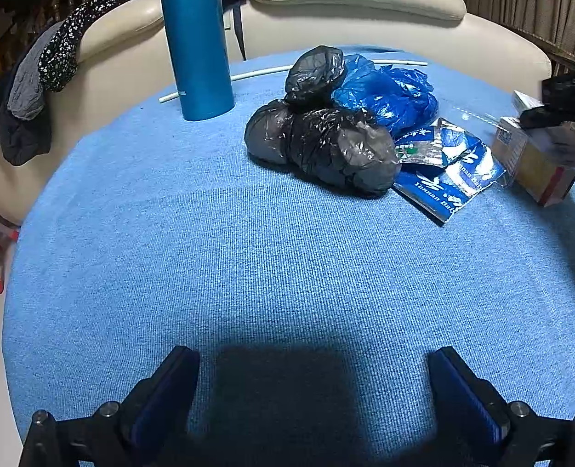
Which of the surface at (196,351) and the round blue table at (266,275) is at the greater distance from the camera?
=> The round blue table at (266,275).
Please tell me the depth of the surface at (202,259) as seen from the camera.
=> 0.151 m.
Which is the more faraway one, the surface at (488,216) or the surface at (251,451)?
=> The surface at (488,216).
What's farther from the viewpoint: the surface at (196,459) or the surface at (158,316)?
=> The surface at (158,316).
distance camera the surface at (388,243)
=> 0.150 m.
